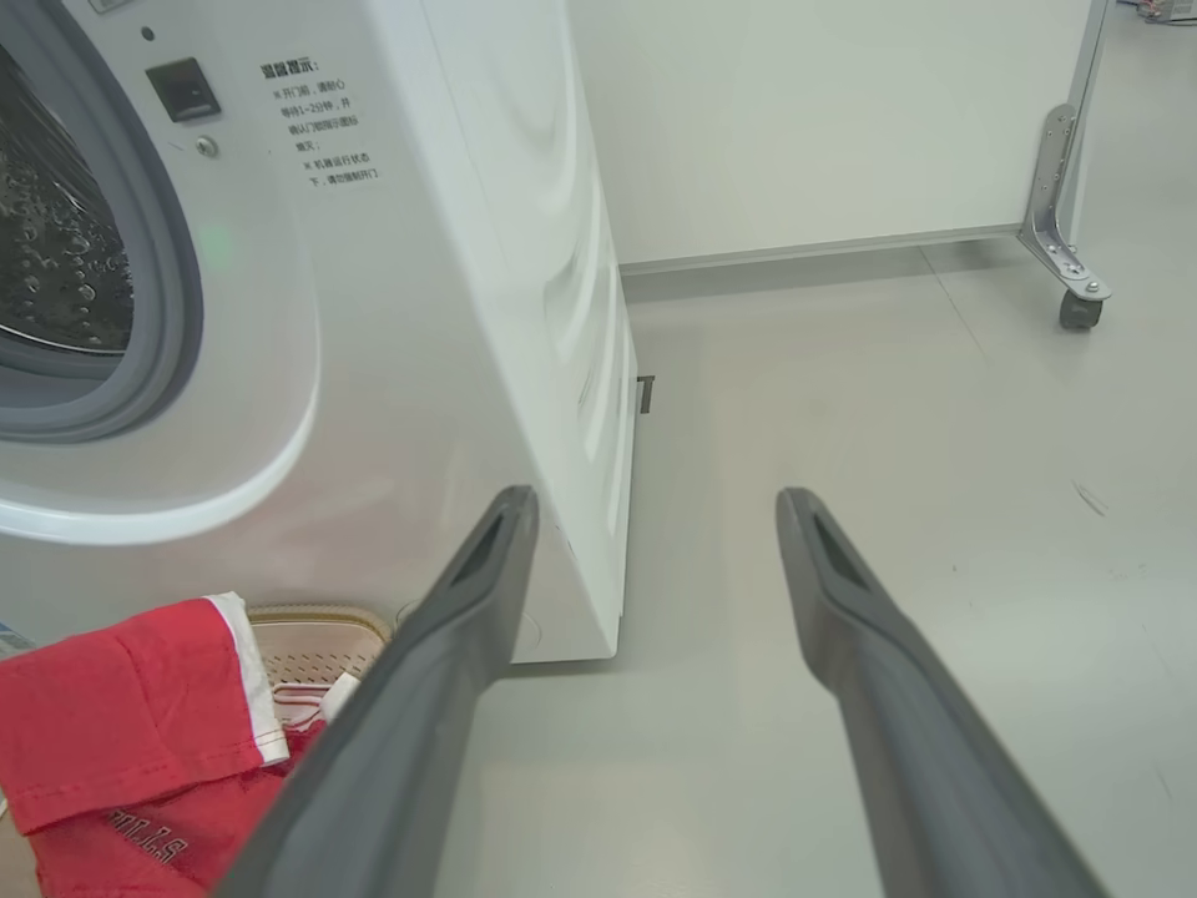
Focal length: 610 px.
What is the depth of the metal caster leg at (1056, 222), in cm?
77.8
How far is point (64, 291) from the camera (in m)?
0.527
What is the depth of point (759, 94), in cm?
73.0
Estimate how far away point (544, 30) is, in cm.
45.7
